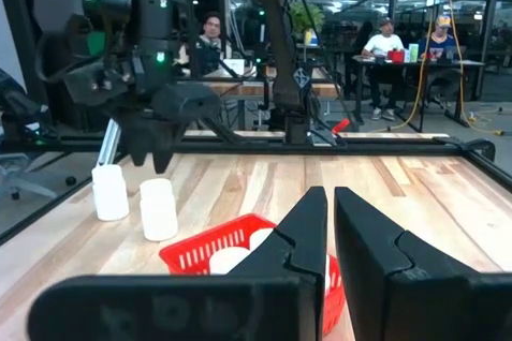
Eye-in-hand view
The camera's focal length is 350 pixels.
Which lateral direction should the bottle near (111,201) be displaced in so that it is horizontally centred in the frame, the camera remaining stationary? Answer: right
Should the basket near (185,255) go down or up in the frame in order to reach the bottle? Answer: up
